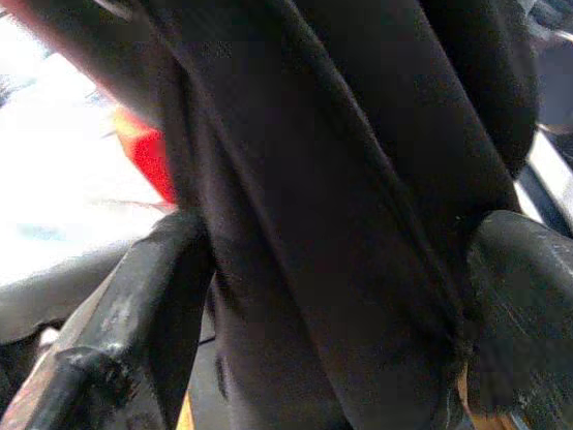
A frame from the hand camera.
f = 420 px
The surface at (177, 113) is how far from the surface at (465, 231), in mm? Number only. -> 68
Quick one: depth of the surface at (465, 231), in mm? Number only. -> 94
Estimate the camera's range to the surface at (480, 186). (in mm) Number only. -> 94
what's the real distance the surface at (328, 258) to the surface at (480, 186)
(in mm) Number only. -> 40
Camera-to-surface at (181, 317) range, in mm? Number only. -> 75
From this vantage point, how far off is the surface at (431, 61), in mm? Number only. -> 82
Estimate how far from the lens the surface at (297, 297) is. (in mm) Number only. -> 91
